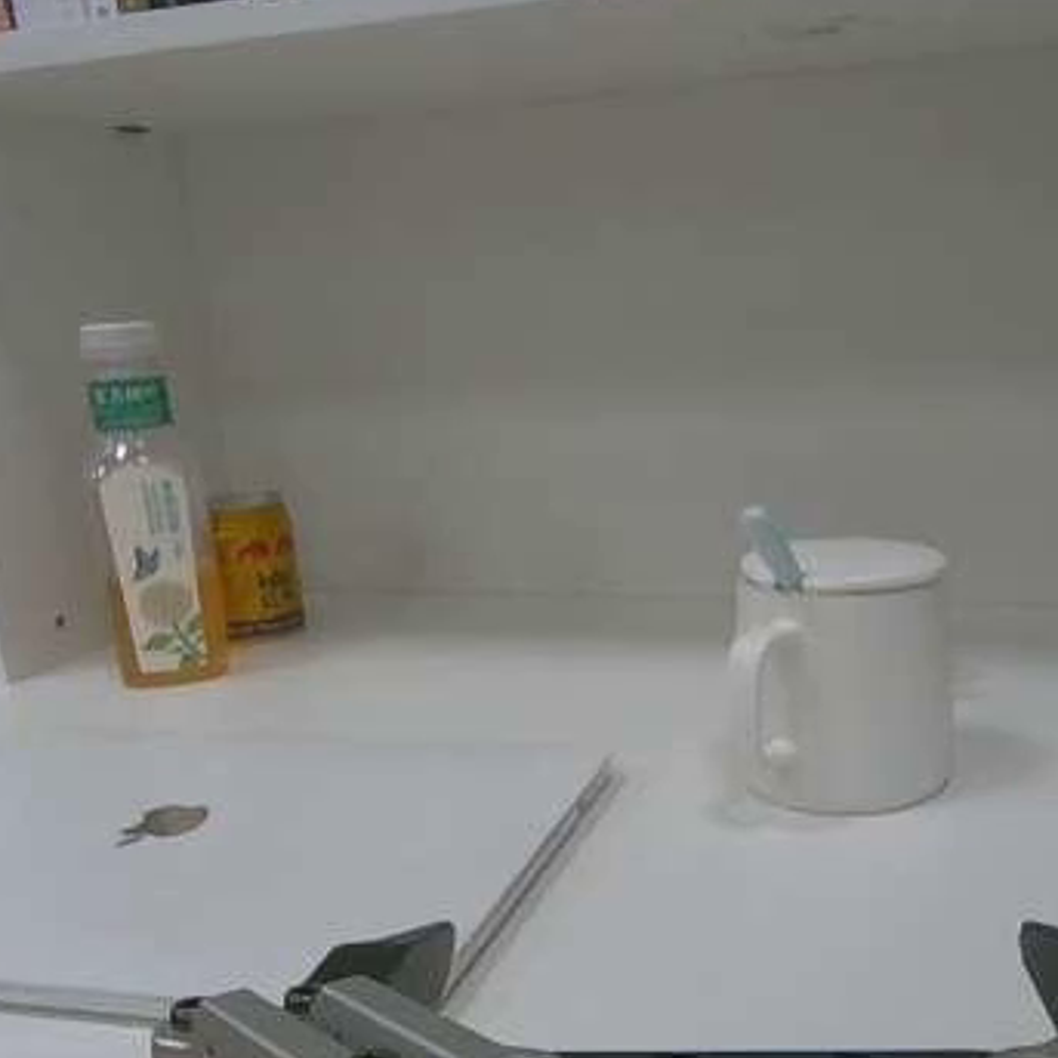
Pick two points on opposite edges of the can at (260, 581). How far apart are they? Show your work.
Real span ≈ 8.6 cm
Opposite edges: (246, 496), (269, 630)
Apparent span = √((269 − 246)² + (630 − 496)²) = 136 px
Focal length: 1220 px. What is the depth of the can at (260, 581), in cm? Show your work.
Distance from the camera = focal length × real span / apparent span = 1220 × 8.6 / 136 = 77.1 cm
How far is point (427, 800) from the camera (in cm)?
48.7
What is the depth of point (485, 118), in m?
0.780
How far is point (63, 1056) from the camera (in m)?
0.346
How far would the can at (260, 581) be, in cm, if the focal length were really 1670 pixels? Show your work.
Distance from the camera = focal length × real span / apparent span = 1670 × 8.6 / 136 = 105.6 cm
